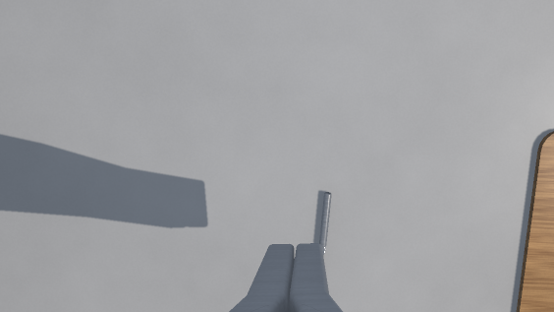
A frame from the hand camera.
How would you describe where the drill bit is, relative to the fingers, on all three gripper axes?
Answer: Head 10 mm right, 2 mm up and 44 mm forward.
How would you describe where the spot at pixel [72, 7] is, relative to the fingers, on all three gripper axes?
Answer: Head 93 mm left, 92 mm up and 48 mm forward.
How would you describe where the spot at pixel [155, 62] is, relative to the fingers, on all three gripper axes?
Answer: Head 60 mm left, 70 mm up and 48 mm forward.
